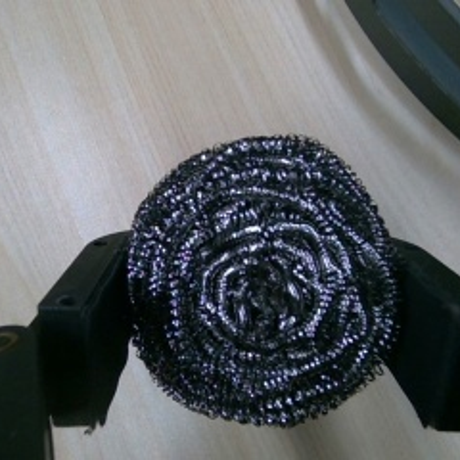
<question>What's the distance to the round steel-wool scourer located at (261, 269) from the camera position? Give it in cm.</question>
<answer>6.9 centimeters</answer>
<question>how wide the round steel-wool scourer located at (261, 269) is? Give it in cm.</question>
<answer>4.6 centimeters</answer>
